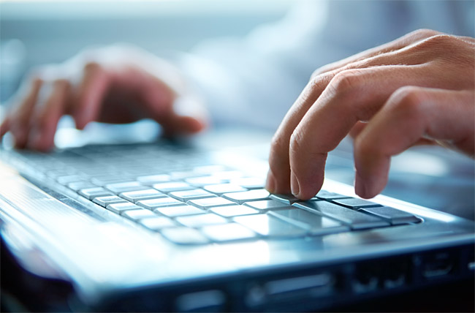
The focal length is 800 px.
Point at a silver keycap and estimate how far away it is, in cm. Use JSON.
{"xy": [343, 214], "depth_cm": 35.1}
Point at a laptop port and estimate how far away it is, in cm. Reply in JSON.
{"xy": [291, 289], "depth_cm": 28.7}
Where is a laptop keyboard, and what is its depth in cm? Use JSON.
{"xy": [202, 197], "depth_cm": 38.4}
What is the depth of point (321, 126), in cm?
35.7
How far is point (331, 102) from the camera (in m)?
0.352
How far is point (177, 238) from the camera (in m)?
0.308
